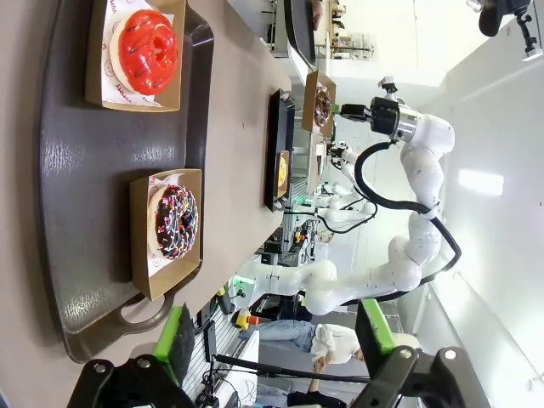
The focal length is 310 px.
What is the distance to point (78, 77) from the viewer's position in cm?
22.0

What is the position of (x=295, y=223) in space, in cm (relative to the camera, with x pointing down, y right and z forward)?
(14.2, 20.8, 273.1)

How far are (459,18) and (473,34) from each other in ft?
1.843

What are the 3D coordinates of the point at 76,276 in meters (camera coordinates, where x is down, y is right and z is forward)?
(0.065, -0.186, 0.247)

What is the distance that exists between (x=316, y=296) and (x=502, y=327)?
6.231 ft

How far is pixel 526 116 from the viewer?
166.6 cm

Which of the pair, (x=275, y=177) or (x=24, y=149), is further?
(x=275, y=177)

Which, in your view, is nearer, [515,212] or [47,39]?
[47,39]

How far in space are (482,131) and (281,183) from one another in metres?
2.558

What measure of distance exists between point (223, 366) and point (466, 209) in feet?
9.388

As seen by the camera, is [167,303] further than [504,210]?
No

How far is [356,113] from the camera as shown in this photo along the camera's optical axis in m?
0.691

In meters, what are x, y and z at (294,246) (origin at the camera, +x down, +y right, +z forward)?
(0.367, 0.213, 2.888)

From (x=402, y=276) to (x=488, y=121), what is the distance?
7.897ft

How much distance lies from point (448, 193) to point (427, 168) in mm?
3113

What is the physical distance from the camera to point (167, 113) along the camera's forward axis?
14.66 inches

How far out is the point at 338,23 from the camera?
3.974 metres

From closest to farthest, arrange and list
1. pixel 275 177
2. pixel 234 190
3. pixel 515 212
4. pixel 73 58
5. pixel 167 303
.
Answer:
pixel 73 58, pixel 167 303, pixel 234 190, pixel 275 177, pixel 515 212

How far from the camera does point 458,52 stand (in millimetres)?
3241

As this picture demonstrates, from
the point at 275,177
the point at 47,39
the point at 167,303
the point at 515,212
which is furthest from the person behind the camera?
the point at 515,212

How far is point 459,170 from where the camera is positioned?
300.3cm

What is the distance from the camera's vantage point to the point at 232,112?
1.982 ft

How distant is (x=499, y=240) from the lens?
6.799 ft
